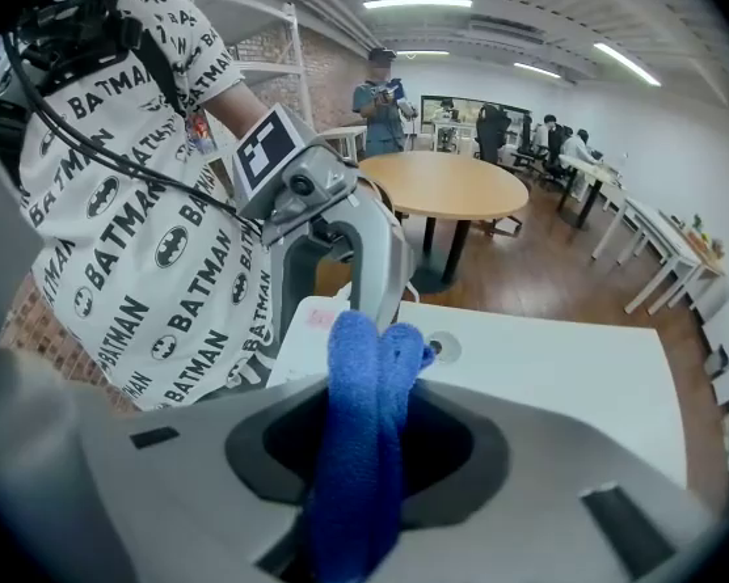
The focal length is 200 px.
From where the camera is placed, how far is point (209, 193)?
180mm

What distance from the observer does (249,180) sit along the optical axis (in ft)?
0.431

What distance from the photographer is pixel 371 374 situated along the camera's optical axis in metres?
0.083

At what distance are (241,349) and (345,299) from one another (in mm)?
175

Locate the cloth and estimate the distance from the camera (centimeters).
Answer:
(363, 443), 6.5 centimeters

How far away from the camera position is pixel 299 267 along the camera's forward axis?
163 mm

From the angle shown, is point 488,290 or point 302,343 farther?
point 488,290

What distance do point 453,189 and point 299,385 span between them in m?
0.947

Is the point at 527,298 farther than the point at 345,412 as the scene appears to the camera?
Yes

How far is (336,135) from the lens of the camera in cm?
233.2

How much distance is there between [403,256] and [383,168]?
1.096m

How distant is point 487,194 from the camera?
2.389 feet

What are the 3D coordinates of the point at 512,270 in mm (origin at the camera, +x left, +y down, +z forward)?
(-1263, -164, 1450)

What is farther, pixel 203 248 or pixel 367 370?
pixel 203 248

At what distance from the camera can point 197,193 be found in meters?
0.159

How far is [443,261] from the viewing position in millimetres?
1526

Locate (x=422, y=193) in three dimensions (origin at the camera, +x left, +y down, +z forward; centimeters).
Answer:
(-24.7, -41.4, 75.6)

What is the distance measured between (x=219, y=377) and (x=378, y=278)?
0.771 feet
